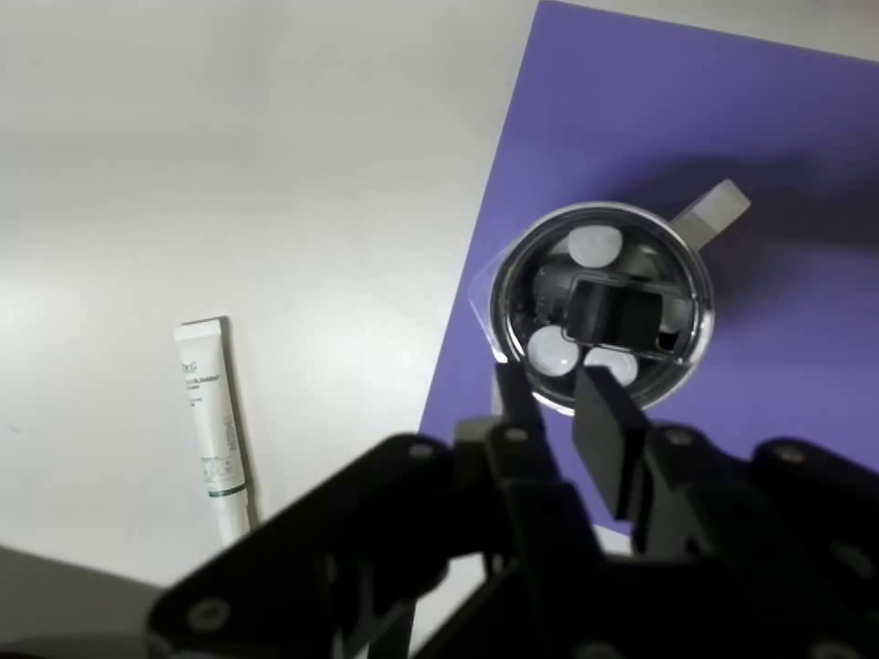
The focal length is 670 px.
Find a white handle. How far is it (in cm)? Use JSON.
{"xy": [721, 204], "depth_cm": 25.9}
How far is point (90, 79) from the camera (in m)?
0.42
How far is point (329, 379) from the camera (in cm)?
40.8
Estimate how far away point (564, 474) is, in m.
0.38
